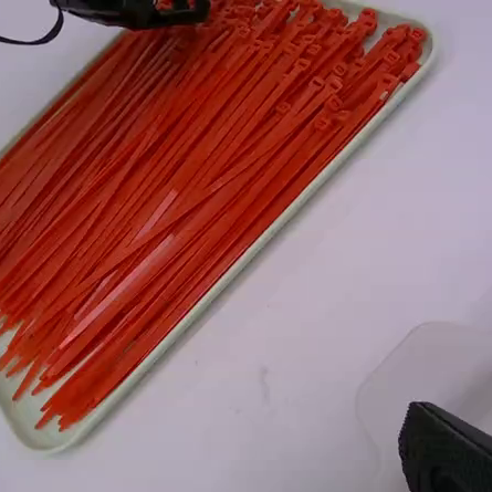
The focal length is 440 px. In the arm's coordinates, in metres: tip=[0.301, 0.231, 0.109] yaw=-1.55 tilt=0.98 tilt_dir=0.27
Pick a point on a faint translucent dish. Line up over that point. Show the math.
Faint translucent dish: pixel (442, 370)
Going straight down, the gripper lands at: (301, 465)
Error right in the image ≈ 0.066 m
Error up in the image ≈ 0.031 m
Image right, in the arm's axes = (cos(yaw), sin(yaw)) = (cos(-1.55), sin(-1.55)) = (0.021, -1.000)
Image up, in the arm's axes = (-sin(yaw), cos(yaw)) = (1.000, 0.021)
Move = error right × image right + error up × image up = 0.066 × (0.021, -1.000) + 0.031 × (1.000, 0.021) = (0.032, -0.065) m
Goal = tip + move = (0.301, 0.231) + (0.032, -0.065) = (0.333, 0.166) m
Distance to move = √(0.032² + (-0.065)²) = 0.072 m
Already lined up (within 0.02 m)? 0.072 ≥ 0.02, so no
